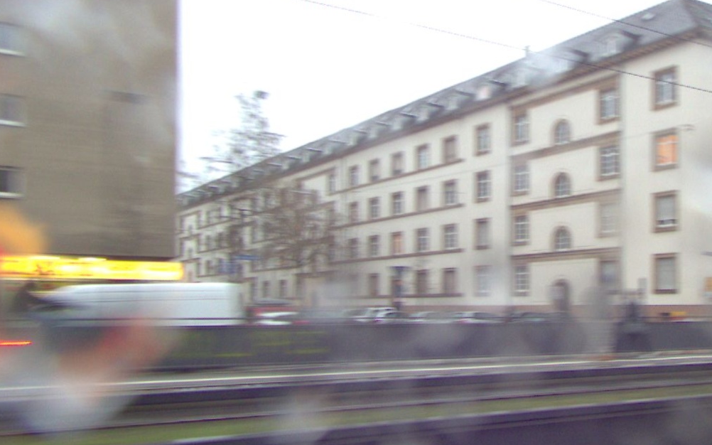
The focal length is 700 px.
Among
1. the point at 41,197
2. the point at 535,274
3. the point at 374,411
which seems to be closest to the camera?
the point at 374,411

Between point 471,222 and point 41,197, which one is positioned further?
point 471,222

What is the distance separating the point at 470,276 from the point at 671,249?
56.0 ft

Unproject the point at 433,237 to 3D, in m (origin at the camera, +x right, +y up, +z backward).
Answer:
(5.96, -1.07, -53.07)

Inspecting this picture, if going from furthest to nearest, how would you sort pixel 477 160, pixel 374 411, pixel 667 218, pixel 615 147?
1. pixel 477 160
2. pixel 615 147
3. pixel 667 218
4. pixel 374 411

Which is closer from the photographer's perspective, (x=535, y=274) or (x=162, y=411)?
(x=162, y=411)

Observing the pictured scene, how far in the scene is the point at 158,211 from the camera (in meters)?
32.2

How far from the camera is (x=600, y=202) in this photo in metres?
39.1

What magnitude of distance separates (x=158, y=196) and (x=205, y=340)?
20254mm

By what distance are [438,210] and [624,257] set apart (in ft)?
59.1

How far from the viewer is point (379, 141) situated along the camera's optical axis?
2388 inches

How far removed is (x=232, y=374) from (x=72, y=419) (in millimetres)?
2466

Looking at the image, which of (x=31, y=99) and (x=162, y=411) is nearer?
(x=162, y=411)

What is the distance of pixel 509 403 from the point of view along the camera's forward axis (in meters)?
10.2

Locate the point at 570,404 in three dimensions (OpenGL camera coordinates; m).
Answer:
(3.14, -2.56, -9.80)

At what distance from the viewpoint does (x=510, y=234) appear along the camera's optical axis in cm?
4529

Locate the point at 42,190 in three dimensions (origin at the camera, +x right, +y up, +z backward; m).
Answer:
(-12.33, 1.15, -30.67)

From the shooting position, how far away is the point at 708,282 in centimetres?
3242

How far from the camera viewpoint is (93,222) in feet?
102

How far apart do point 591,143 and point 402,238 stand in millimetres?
20389

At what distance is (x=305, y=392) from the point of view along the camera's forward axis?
11068 mm

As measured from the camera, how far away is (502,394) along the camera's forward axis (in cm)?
1097

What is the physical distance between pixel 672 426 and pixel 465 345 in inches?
274
